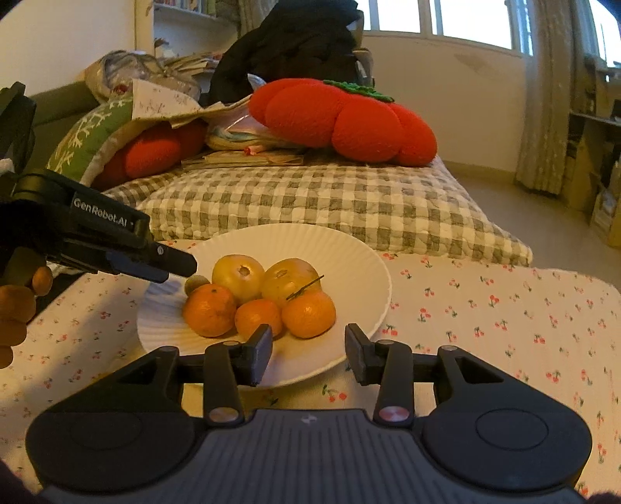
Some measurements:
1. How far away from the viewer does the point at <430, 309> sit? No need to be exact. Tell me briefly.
The distance between the lens and the point at <430, 309> is 25 centimetres.
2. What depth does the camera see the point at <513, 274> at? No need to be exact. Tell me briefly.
The point at <513, 274> lies at roughly 28 centimetres from the camera.
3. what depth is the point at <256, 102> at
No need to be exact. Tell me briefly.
The point at <256, 102> sits 46 centimetres from the camera.
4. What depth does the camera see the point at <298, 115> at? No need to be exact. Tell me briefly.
The point at <298, 115> is at a depth of 41 centimetres.
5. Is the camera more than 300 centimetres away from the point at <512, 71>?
No
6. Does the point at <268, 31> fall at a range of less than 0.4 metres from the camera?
No
